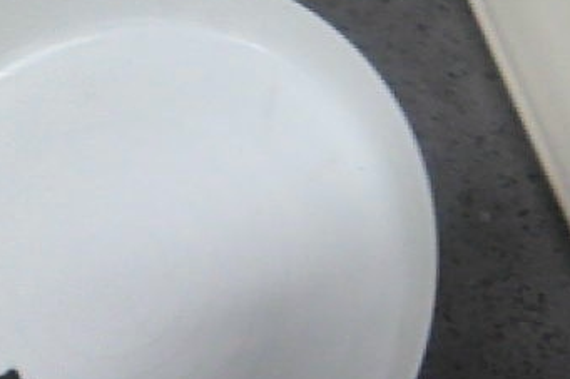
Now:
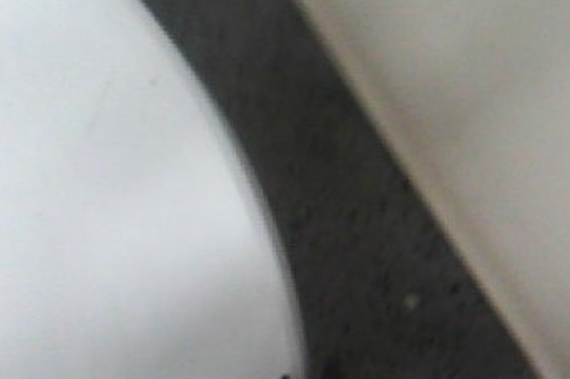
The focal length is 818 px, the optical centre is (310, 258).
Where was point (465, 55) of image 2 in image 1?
[568, 45]
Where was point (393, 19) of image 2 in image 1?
[519, 10]
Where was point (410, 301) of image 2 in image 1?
[484, 214]
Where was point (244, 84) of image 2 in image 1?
[391, 31]
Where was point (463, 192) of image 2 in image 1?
[549, 134]
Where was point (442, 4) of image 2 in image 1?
[559, 6]
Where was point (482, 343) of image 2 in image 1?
[535, 256]
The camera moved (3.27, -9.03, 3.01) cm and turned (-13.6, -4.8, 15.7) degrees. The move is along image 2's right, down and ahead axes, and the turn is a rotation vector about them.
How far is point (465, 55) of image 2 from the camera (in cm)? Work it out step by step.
In image 1: (568, 45)
Lens distortion: small
Corrected for the turn = (568, 45) rotated by (13.6, 4.8, -15.7) degrees = (572, -273)
Shift in y = -273 − 55 = -328 px
Pixels from centre = -273 − 258 = -531 px
Depth = (focal length × move down − pixels from centre × move ahead) / shift = (818 × (-9.03) − (-531) × 3.01) / (-328) = (-7386.54 − (-1598.31)) / (-328) = -5788.23 / (-328) = 17.6 cm
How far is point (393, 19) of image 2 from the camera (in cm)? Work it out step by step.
In image 1: (519, 10)
Lens distortion: small
Corrected for the turn = (519, 10) rotated by (13.6, 4.8, -15.7) degrees = (507, -298)
Shift in y = -298 − 19 = -317 px
Pixels from centre = -298 − 258 = -556 px
Depth = (focal length × move down − pixels from centre × move ahead) / shift = (818 × (-9.03) − (-556) × 3.01) / (-317) = (-7386.54 − (-1673.56)) / (-317) = -5712.98 / (-317) = 18.0 cm
